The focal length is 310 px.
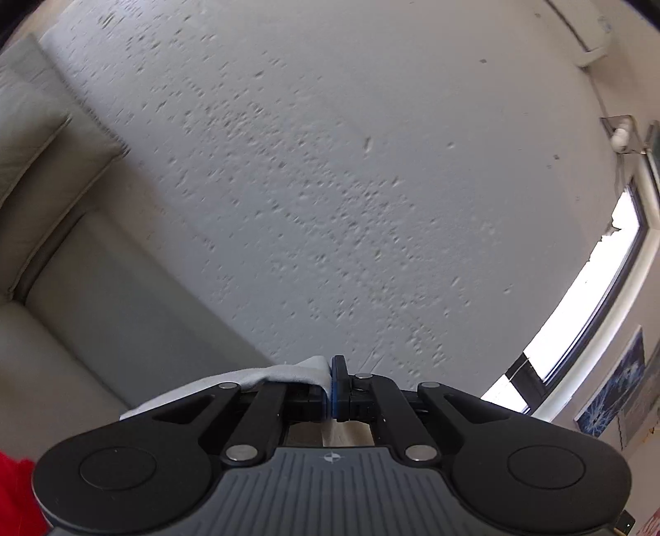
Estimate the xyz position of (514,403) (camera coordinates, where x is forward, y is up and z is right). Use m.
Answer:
(1.150, -0.517, 0.818)

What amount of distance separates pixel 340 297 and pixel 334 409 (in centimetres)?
68.2

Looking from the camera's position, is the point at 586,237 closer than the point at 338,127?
No

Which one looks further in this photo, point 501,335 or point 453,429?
point 501,335

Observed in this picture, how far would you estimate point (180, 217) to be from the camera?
0.683m

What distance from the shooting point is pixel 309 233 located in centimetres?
73.6

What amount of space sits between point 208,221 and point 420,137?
1.909ft

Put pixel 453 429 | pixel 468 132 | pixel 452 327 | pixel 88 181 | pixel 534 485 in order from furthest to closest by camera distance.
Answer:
pixel 452 327 → pixel 468 132 → pixel 88 181 → pixel 453 429 → pixel 534 485

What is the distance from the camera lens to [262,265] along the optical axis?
73.9 cm

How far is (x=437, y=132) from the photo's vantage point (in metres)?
0.710

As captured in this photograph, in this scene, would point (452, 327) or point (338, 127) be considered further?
point (452, 327)

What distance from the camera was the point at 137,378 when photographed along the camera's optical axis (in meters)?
0.570

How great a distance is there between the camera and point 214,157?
0.661 m

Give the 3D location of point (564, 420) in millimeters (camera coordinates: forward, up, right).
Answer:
(1055, -626, 1101)

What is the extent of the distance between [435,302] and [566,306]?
73.2 centimetres

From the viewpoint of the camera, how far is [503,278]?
2.740 feet

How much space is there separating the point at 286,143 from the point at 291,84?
0.542 feet

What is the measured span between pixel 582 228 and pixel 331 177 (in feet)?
3.086

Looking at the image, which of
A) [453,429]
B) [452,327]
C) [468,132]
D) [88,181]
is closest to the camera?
[453,429]

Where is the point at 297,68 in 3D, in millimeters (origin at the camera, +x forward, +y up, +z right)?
(628, 565, -94)

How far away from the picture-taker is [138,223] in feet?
2.184

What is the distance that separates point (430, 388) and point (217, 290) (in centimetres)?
72.3

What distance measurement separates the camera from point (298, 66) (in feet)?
2.058
